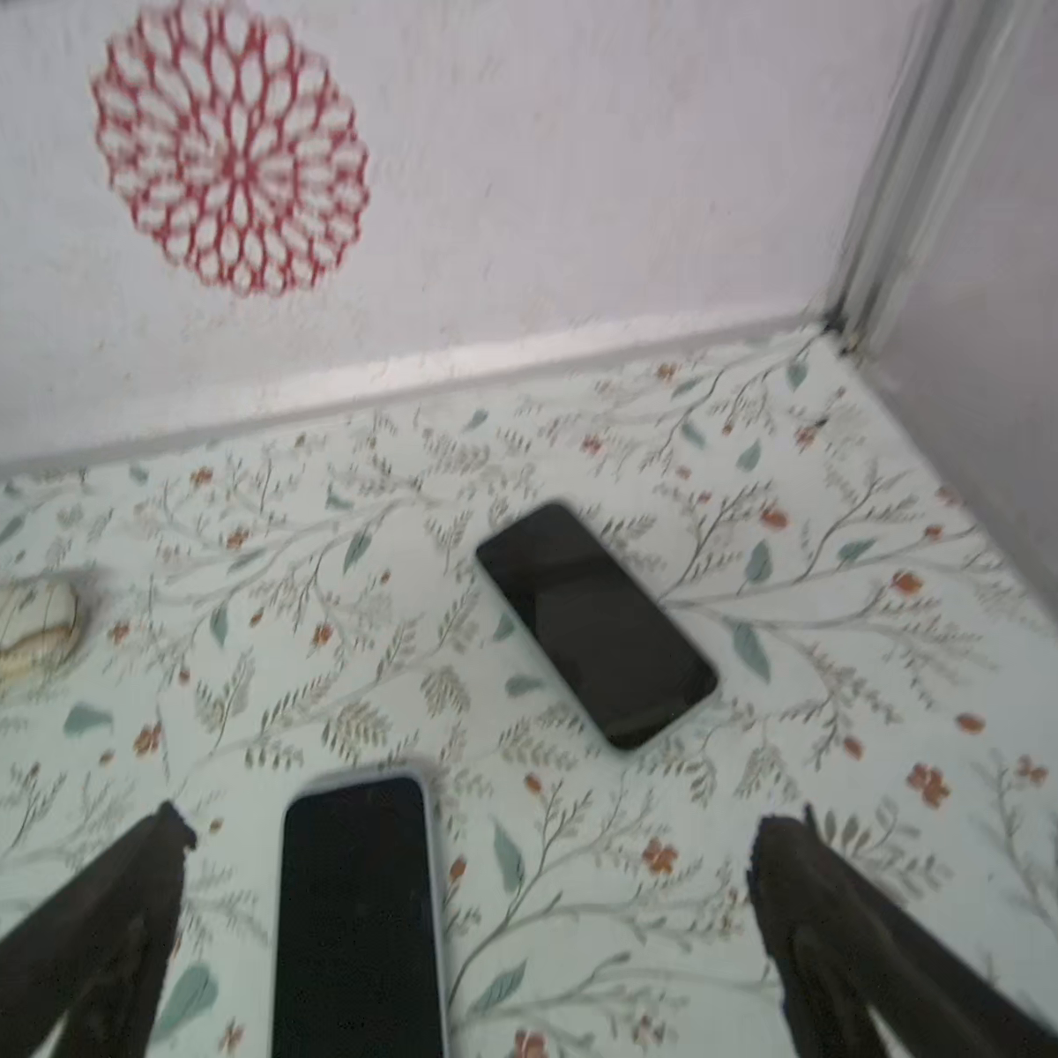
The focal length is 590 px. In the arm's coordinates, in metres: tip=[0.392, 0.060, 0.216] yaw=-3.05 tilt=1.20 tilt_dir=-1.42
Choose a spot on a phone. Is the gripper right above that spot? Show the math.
Phone: at (622, 655)
Going straight down, the gripper lands at: (552, 997)
Error right in the picture ≈ 0.051 m
Error up in the picture ≈ 0.137 m
Picture right, in the arm's axes = (cos(yaw), sin(yaw)) = (cos(-3.05), sin(-3.05)) = (-0.996, -0.091)
Picture up, in the arm's axes = (-sin(yaw), cos(yaw)) = (0.091, -0.996)
Move = error right * picture right + error up * picture up = 0.051 * (-0.996, -0.091) + 0.137 * (0.091, -0.996) = (-0.038, -0.141) m
New position = tip + move = (0.392, 0.060) + (-0.038, -0.141) = (0.354, -0.081) m
Length of the move = sqrt((-0.038)^2 + (-0.141)^2) = 0.146 m
Lined up (within 0.02 m)? 0.146 >= 0.02, so no
